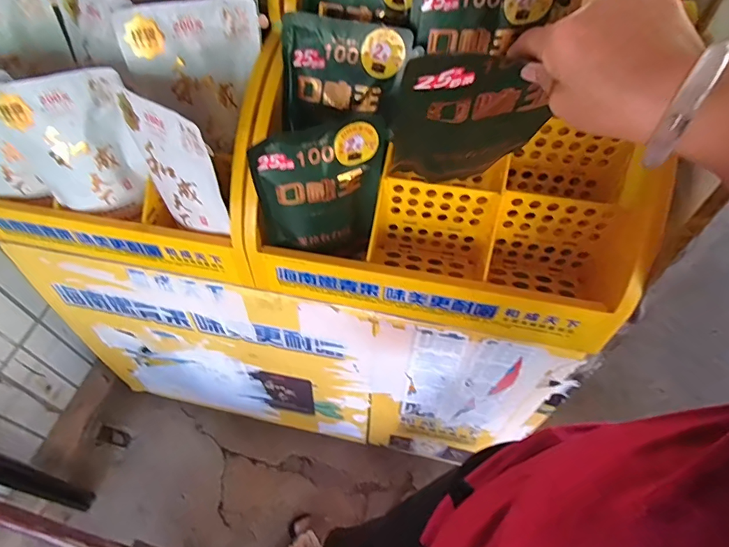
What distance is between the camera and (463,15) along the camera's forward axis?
541mm

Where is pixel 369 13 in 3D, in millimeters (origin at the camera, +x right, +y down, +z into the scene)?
(5, -341, 585)

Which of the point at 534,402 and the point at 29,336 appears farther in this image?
the point at 29,336

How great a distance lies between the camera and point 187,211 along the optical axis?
616mm

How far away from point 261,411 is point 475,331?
0.70 metres

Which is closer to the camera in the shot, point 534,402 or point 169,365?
point 534,402

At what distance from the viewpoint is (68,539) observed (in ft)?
2.49

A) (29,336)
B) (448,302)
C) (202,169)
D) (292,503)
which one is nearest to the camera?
(202,169)

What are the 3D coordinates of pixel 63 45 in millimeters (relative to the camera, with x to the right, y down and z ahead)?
(-470, -357, 657)

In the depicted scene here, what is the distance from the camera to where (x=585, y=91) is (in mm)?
271

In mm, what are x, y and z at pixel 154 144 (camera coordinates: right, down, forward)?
(-269, -165, 548)

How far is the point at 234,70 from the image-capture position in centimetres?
59.9

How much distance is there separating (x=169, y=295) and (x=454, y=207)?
512 mm

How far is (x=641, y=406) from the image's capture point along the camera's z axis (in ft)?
4.38

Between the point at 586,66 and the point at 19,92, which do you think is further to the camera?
the point at 19,92

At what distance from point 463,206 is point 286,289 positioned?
280mm

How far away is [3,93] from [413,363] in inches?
28.42

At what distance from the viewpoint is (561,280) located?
66.9 cm

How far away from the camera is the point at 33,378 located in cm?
102.1

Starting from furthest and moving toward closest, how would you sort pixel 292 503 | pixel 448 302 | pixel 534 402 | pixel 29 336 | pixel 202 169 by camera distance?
1. pixel 292 503
2. pixel 29 336
3. pixel 534 402
4. pixel 448 302
5. pixel 202 169

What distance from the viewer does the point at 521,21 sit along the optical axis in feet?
1.79

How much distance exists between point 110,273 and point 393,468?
851 mm

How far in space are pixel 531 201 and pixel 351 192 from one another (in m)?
0.23
